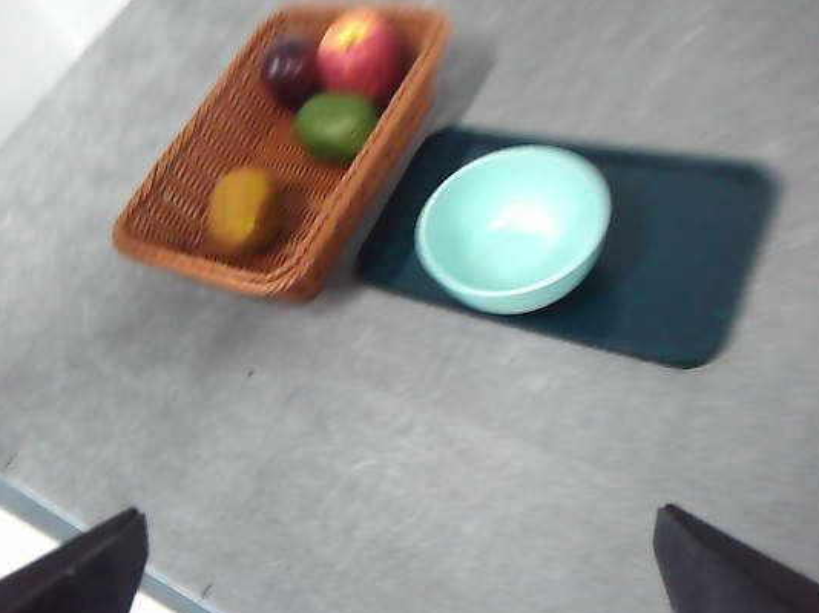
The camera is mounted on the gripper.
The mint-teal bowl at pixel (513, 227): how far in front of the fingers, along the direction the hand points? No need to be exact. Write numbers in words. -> thirty-nine centimetres
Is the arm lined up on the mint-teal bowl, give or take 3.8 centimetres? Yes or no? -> no
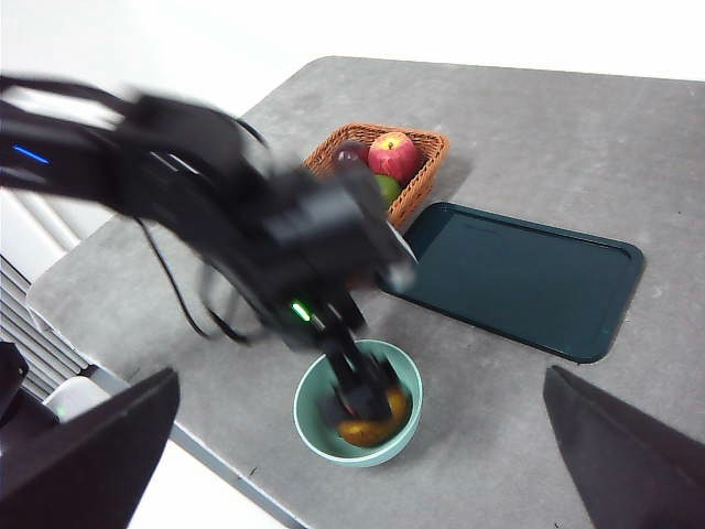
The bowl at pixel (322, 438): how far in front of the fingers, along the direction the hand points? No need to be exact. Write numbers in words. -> twenty-six centimetres
